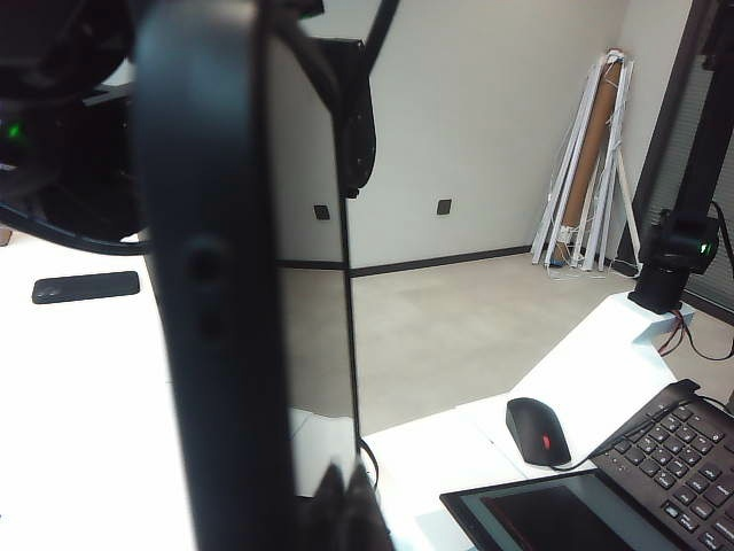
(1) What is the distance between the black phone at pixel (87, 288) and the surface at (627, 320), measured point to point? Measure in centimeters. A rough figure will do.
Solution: about 90cm
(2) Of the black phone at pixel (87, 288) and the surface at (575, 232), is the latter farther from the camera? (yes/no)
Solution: yes
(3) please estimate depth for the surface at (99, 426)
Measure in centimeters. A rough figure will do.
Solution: about 63cm
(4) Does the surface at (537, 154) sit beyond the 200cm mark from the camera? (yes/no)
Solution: yes
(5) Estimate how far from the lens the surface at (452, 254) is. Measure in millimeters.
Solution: about 3476mm
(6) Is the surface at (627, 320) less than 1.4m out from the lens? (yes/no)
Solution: yes
